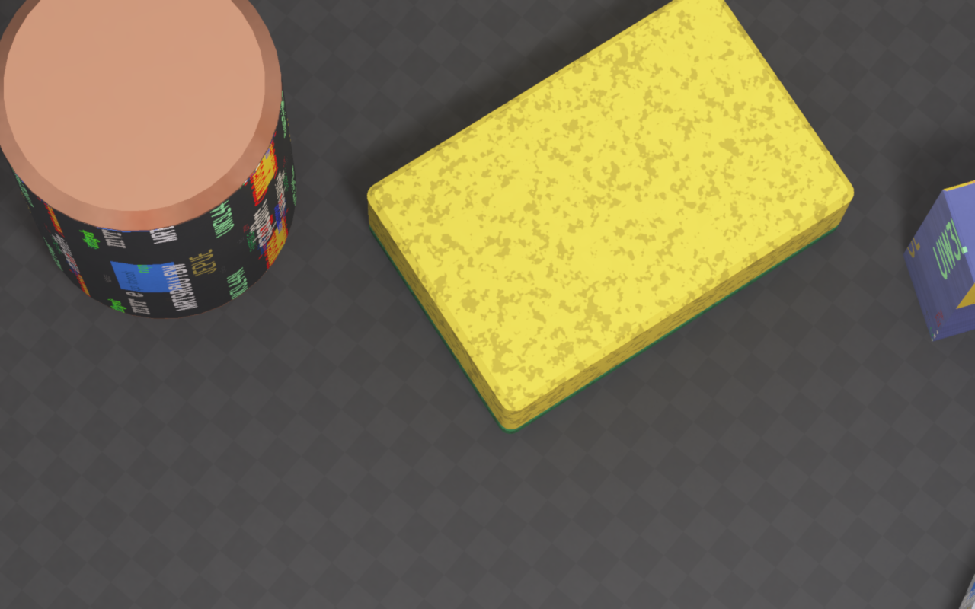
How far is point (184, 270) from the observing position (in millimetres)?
867

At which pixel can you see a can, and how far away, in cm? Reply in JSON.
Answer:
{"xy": [150, 147], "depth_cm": 82.0}

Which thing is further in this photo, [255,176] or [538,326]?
[538,326]

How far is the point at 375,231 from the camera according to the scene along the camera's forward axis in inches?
36.16

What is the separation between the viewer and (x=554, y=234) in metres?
0.893

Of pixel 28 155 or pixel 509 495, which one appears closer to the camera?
pixel 28 155

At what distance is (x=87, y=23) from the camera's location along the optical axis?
827 mm

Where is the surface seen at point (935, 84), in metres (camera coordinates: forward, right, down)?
(0.943, 0.129, -0.064)

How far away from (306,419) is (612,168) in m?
0.112

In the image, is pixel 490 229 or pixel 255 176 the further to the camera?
pixel 490 229

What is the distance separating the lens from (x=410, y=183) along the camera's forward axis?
895 mm

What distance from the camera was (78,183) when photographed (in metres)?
0.817

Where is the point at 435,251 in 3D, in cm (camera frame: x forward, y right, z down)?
(89.1, -1.4, -1.4)

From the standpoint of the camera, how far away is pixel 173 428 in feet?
3.004

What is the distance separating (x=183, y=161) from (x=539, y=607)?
6.87 inches

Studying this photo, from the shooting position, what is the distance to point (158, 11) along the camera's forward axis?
2.716 feet

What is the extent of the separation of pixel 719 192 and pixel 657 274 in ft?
0.095

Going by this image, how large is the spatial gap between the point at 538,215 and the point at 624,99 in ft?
0.135
